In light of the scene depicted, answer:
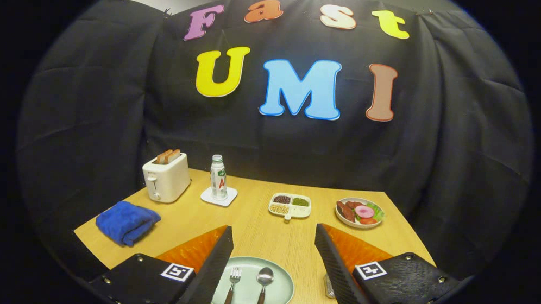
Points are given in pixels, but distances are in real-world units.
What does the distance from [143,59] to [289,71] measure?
1034 mm

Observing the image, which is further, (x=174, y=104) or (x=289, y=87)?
(x=174, y=104)

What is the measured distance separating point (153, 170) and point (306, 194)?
2.167ft

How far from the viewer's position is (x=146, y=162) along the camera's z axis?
3.568 feet

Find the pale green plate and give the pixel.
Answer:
[280, 294]

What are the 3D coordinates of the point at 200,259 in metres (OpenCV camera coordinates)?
(-0.044, 0.076, 0.084)

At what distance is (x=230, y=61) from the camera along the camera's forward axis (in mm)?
781

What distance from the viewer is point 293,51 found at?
27.34 inches

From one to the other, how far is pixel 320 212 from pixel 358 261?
0.607 m

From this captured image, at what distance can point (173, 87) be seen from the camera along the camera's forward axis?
0.892 meters

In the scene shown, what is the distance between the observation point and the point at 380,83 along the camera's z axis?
0.630 m

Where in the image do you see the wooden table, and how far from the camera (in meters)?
(257, 229), 0.528 meters

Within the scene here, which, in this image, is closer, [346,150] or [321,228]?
[321,228]

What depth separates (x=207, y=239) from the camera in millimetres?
115

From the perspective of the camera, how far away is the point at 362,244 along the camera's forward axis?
98 millimetres

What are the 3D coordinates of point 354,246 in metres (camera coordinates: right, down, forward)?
(0.059, 0.075, 0.097)

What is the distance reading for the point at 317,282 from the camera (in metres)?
0.306

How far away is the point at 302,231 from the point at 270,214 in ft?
0.493

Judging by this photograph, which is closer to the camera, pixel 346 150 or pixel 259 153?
pixel 346 150
